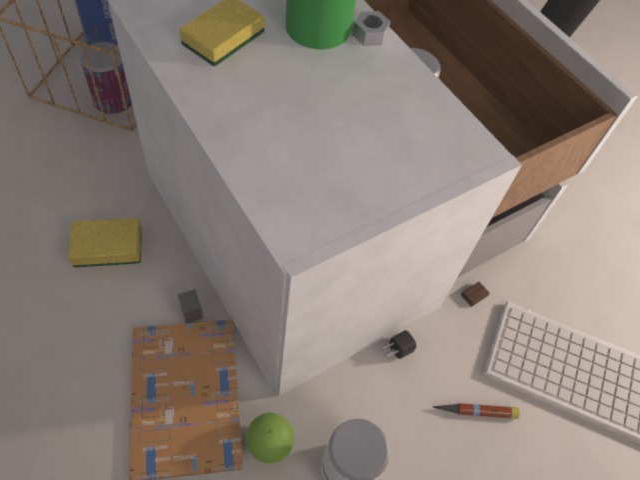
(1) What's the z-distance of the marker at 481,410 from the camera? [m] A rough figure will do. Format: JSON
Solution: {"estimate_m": 0.88}
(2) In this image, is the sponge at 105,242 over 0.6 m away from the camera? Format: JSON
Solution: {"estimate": true}
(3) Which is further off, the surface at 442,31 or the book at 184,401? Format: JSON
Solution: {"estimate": "surface at 442,31"}
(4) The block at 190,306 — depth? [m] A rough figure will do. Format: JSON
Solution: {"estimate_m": 0.90}
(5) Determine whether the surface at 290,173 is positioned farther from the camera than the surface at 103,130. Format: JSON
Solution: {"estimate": false}
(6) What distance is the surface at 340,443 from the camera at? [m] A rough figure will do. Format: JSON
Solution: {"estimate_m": 0.74}
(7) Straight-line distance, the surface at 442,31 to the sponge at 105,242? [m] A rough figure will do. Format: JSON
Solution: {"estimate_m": 0.63}
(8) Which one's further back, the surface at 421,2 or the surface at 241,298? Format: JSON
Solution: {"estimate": "surface at 421,2"}
